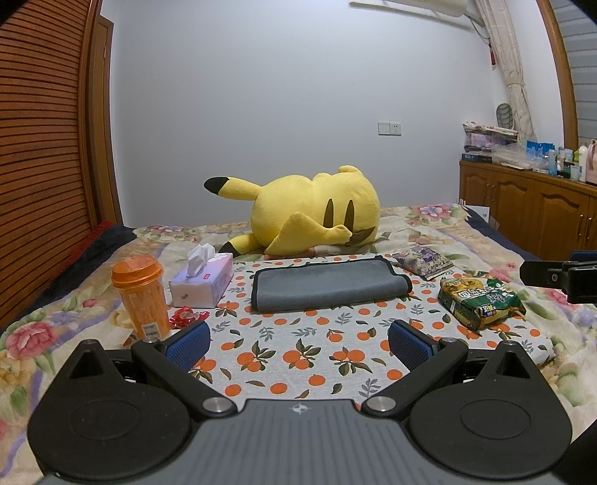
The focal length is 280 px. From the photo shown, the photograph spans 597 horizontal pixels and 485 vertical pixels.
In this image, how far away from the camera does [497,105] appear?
157.3 centimetres

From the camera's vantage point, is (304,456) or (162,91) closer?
(304,456)

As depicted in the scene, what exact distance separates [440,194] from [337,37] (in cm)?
137.5

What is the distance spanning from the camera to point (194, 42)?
4.491ft

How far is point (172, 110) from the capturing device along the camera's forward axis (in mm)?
1541

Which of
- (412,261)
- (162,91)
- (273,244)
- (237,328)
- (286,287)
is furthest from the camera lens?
(162,91)

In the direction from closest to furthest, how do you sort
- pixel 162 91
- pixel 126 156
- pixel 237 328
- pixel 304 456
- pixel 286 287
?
pixel 304 456
pixel 237 328
pixel 286 287
pixel 162 91
pixel 126 156

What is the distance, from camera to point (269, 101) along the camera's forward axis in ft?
5.218

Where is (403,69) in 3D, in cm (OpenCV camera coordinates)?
(72.6, -133.9, 153.7)

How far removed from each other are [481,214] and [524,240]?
1.352 feet

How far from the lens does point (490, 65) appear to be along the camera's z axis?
4.806 ft

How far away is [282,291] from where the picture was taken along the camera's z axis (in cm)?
51.0

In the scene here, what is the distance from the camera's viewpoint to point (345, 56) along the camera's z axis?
1499 mm

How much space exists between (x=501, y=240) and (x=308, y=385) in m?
0.922

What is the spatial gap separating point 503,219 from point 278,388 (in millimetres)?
1737

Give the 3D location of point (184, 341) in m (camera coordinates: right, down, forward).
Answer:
(-0.053, 0.037, 0.114)

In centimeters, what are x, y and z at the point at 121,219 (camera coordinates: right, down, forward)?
(-132.2, -28.8, 173.0)

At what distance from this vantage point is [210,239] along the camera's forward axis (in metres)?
0.964

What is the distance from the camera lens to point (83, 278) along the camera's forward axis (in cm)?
57.7

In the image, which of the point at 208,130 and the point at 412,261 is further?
the point at 208,130

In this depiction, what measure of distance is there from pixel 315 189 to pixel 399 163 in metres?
1.268

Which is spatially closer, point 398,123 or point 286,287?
point 286,287

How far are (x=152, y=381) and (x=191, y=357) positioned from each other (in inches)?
1.75
